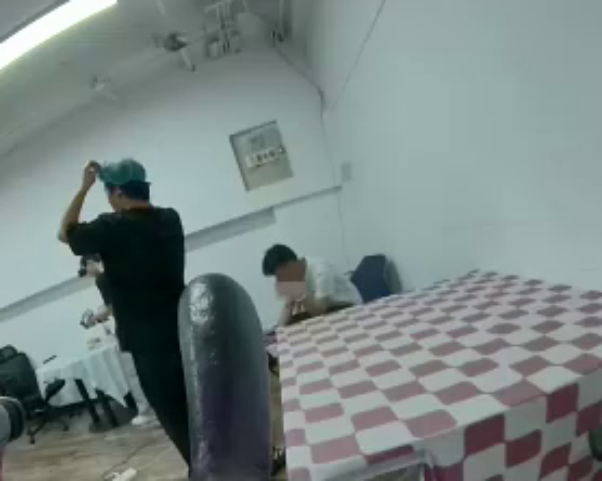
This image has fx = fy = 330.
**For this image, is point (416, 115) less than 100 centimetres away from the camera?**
No

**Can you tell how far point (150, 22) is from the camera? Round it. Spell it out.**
Two hundred twenty-five centimetres

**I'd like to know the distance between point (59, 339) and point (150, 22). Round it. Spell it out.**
Three hundred fifteen centimetres

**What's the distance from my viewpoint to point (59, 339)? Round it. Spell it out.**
Two hundred seventy-eight centimetres

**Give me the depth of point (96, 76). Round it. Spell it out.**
Two hundred thirty-six centimetres

